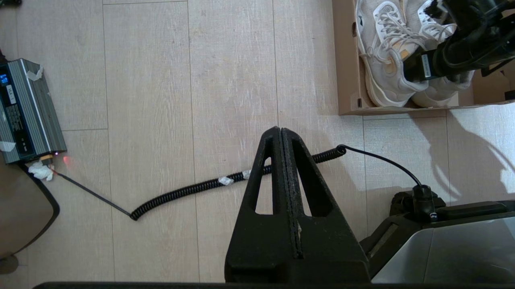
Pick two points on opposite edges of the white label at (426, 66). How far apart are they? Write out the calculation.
True size: about 4.2 cm
Edge pixels: (424, 54), (428, 77)
Size in the image = sqrt((428 - 424)^2 + (77 - 54)^2) = 23 px
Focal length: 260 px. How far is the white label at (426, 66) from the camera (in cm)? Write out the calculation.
Depth = focal length * true size / size in the image = 260 * 4.2 / 23 = 47.5 cm
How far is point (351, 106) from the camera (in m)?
0.56
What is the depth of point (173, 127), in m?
0.64
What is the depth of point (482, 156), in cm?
65.2
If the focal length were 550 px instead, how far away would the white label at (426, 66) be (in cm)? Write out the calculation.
Depth = focal length * true size / size in the image = 550 * 4.2 / 23 = 100.4 cm
